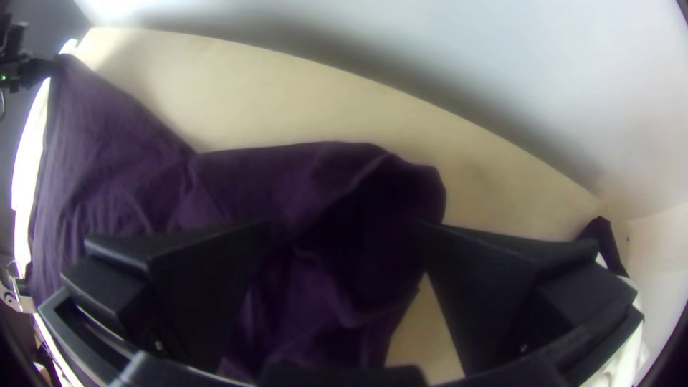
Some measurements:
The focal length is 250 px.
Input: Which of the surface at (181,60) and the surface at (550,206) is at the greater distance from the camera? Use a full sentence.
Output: Given the surface at (181,60) and the surface at (550,206), the farther one from the lens is the surface at (181,60).
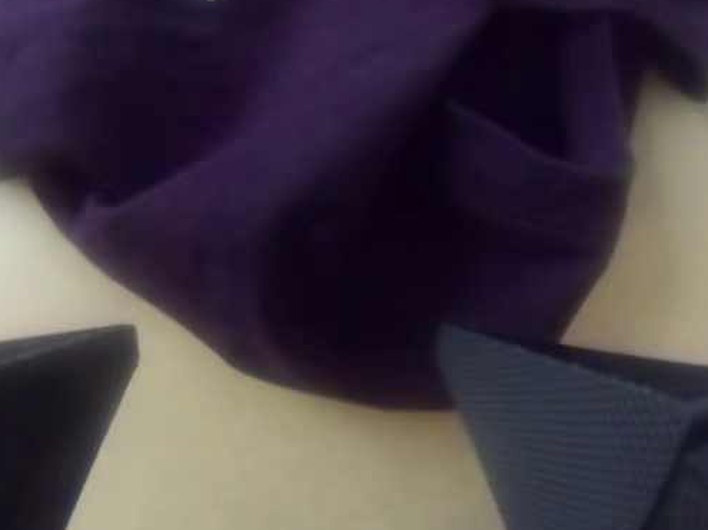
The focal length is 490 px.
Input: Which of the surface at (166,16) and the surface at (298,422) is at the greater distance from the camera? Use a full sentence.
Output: Given the surface at (166,16) and the surface at (298,422), the farther one from the lens is the surface at (298,422).
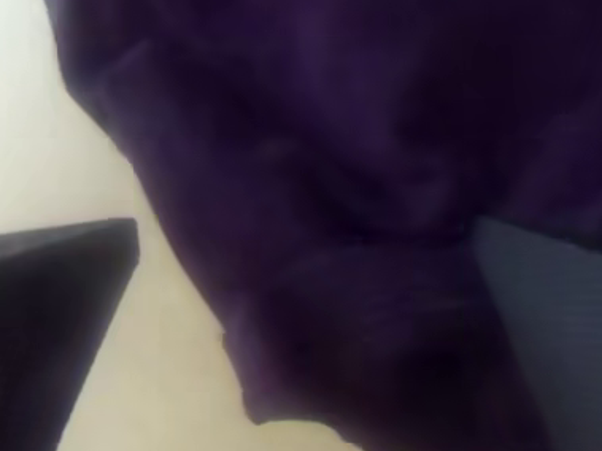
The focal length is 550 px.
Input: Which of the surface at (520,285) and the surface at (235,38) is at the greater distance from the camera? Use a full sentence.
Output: Given the surface at (520,285) and the surface at (235,38), the farther one from the lens is the surface at (235,38).
